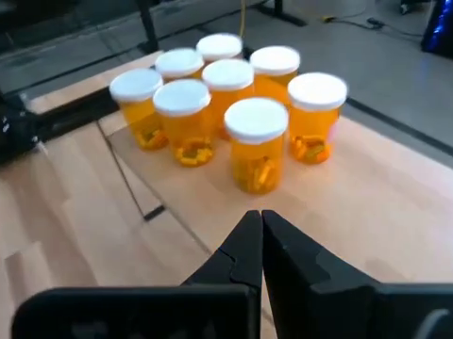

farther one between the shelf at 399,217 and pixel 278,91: pixel 278,91
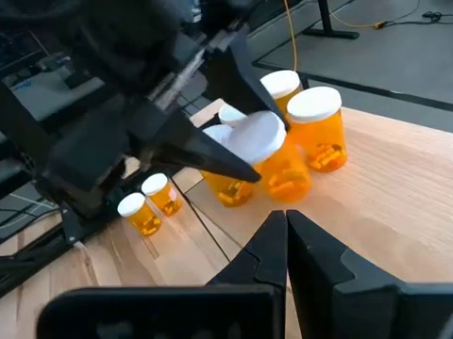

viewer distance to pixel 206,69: 0.220 m
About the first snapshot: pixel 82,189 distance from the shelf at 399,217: 0.437 m
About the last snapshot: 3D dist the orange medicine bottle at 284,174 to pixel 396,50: 2.692 m
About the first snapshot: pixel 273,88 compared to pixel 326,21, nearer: pixel 273,88
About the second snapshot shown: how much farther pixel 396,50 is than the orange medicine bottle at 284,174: 2.107 m
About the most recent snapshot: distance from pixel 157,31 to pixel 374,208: 0.190 m
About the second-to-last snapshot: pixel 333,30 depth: 2.835 m
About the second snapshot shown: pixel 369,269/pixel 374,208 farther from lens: pixel 374,208
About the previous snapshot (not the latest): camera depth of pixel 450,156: 1.595 m
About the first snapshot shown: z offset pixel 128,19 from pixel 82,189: 2.890 m
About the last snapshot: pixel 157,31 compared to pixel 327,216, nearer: pixel 157,31
